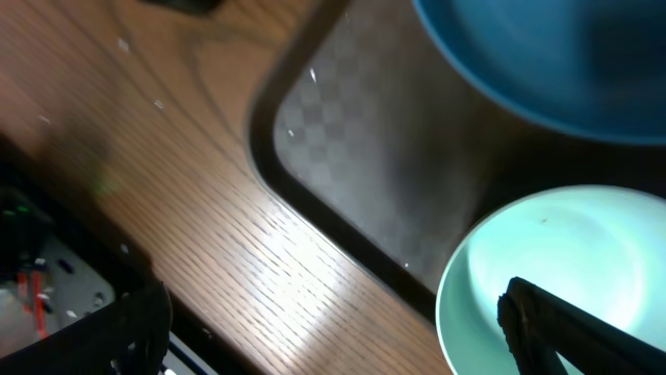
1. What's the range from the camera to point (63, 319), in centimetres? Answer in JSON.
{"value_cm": 24.1}
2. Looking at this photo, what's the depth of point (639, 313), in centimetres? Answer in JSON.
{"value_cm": 17.3}
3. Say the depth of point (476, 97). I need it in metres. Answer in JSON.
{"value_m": 0.188}
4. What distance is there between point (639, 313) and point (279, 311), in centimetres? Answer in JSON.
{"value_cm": 20.6}
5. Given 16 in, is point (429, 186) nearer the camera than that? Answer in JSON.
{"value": true}
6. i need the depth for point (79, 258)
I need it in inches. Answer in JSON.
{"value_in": 9.4}
